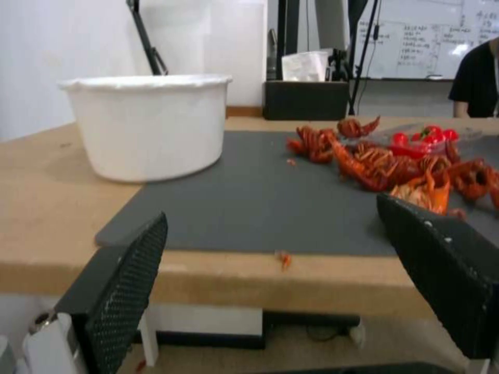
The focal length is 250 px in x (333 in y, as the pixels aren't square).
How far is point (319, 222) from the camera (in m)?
0.241
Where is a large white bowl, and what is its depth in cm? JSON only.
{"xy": [150, 124], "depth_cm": 28.6}
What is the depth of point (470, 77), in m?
1.700
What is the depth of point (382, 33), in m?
2.322
